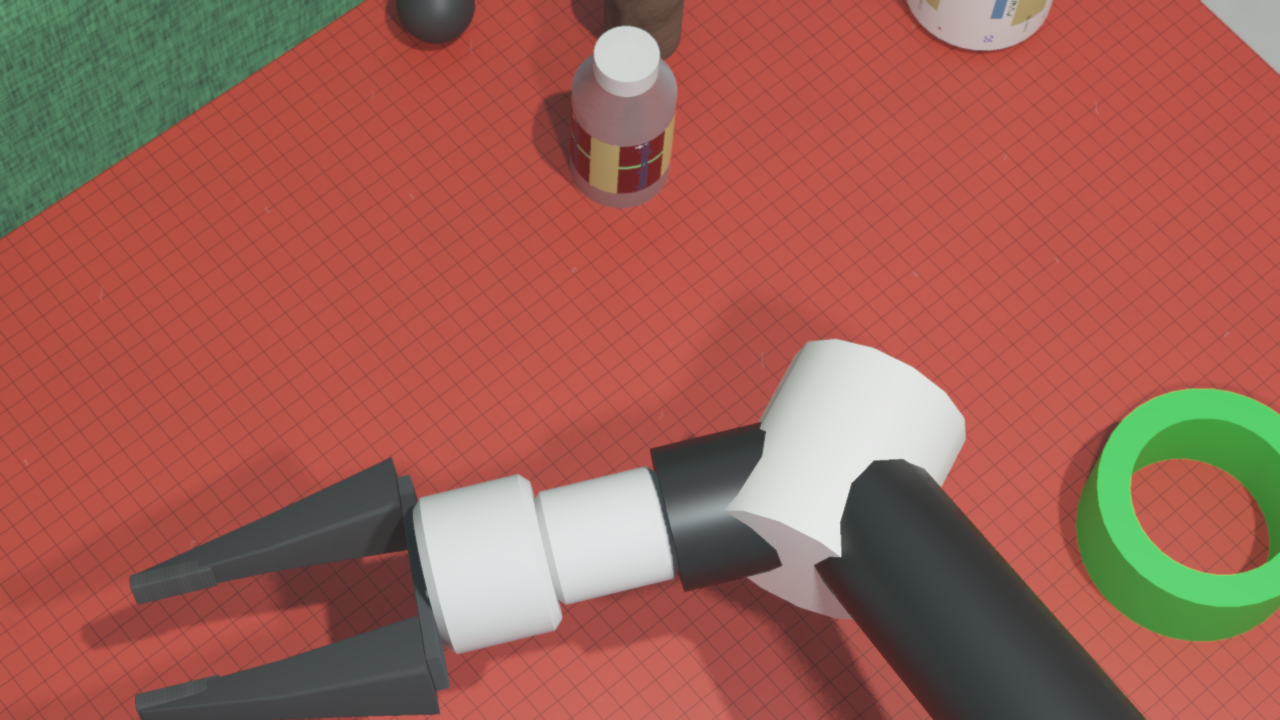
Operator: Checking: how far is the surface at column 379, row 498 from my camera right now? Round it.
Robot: ~100 cm.
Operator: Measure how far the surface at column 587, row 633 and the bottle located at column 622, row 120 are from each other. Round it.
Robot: ~24 cm.
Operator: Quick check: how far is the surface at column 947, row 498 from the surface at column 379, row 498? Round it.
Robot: ~23 cm.
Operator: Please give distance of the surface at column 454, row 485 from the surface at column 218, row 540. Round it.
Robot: ~16 cm.
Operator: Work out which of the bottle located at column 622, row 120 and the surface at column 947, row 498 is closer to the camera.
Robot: The surface at column 947, row 498.
